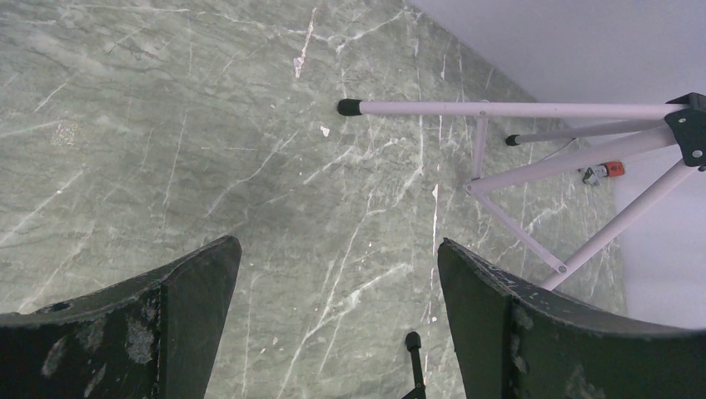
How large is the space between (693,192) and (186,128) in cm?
101.4

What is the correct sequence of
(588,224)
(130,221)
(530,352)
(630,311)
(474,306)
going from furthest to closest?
(630,311) → (588,224) → (130,221) → (474,306) → (530,352)

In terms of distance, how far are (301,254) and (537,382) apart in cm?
29.8

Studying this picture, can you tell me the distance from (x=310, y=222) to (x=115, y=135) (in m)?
0.184

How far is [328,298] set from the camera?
36.2 cm

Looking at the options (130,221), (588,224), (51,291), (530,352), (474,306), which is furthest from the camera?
(588,224)

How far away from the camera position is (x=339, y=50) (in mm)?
438

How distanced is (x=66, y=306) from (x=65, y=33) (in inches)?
11.69

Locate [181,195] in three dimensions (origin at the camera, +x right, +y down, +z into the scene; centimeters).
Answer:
(-14.4, -0.5, 30.2)

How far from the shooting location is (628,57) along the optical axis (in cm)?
60.5

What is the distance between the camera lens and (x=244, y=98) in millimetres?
353

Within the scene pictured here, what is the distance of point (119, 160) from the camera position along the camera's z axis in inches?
11.06

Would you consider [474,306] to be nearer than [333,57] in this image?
Yes

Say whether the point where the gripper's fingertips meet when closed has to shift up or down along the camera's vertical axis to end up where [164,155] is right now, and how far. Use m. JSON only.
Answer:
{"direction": "up", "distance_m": 0.056}

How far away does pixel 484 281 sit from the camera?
97mm

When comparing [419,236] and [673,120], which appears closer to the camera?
[673,120]

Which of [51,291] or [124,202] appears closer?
[51,291]

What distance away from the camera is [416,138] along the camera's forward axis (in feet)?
1.596

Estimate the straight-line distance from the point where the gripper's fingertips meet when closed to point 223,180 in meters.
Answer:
0.211

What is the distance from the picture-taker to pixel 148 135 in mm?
297

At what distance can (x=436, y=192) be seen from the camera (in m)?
0.488

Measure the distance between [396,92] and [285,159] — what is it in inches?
7.91

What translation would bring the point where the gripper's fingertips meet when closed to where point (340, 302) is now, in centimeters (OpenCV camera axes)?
(-0.6, 8.6, 21.9)

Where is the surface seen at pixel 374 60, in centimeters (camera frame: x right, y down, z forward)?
(2.9, -18.6, 47.0)

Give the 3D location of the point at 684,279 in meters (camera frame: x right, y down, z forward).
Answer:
(0.703, 0.165, 0.751)

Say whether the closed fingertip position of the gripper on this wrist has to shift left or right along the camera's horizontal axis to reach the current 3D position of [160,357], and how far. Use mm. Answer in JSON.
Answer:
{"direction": "left", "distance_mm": 42}

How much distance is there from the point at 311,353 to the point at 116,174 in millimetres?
229
